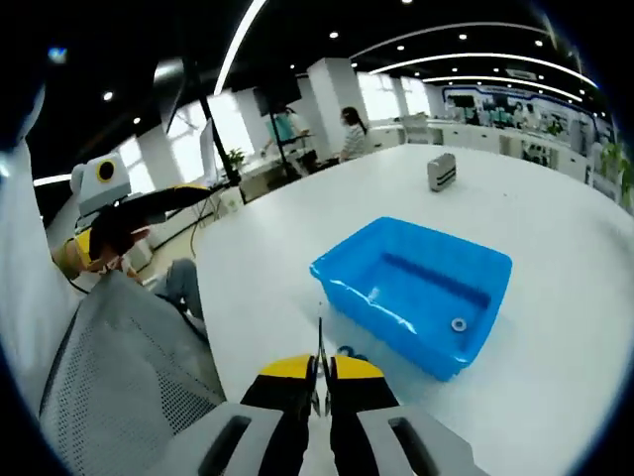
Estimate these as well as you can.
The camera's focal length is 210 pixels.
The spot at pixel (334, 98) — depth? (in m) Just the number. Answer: 3.18
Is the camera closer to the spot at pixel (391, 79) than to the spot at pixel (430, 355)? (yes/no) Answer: no
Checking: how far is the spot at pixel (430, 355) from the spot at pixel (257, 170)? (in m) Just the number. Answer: 2.10
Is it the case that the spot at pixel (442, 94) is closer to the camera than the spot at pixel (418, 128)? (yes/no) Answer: no
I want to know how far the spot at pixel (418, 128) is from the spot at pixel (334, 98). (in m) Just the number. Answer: 1.89
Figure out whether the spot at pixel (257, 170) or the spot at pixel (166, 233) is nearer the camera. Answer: spot at pixel (257, 170)
